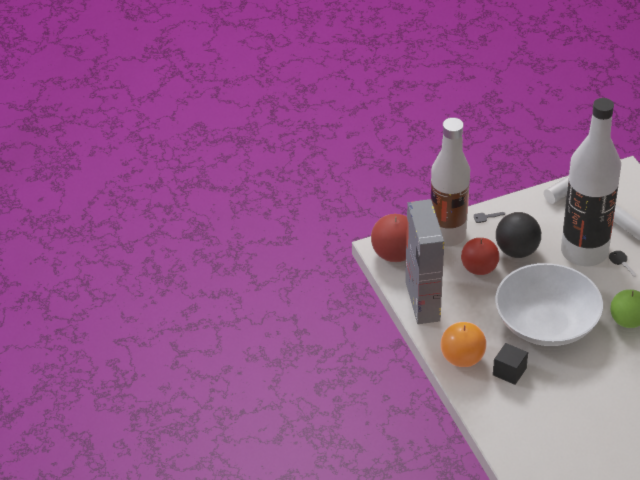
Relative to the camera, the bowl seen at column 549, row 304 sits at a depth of 264 cm.
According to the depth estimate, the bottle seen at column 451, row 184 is 264 cm from the camera.
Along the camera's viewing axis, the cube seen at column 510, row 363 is 251 cm out.
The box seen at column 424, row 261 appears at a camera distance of 252 cm.
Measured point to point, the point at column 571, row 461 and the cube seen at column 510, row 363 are 17 cm apart.
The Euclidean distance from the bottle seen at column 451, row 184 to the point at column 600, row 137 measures 25 cm.
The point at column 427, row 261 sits 252 cm from the camera.
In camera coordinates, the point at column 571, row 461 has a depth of 243 cm.
